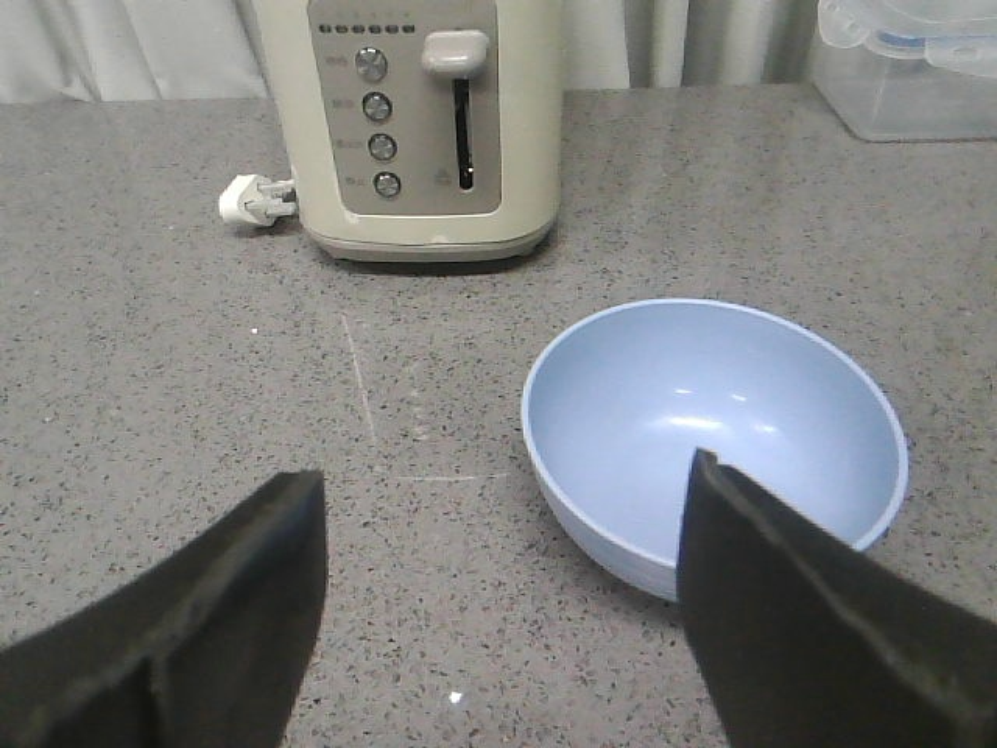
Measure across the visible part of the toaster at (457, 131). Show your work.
Real span ≈ 13.8 cm
Edge pixels: (282, 131), (560, 131)
Span in pixels = 560 - 282 = 278 px
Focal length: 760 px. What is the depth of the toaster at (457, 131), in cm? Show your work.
Depth = focal length * real span / span in pixels = 760 * 13.8 / 278 = 37.7 cm
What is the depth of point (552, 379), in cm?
30.3
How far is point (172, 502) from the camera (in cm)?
32.0
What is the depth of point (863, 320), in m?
0.40
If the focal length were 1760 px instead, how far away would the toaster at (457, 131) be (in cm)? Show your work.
Depth = focal length * real span / span in pixels = 1760 * 13.8 / 278 = 87.4 cm
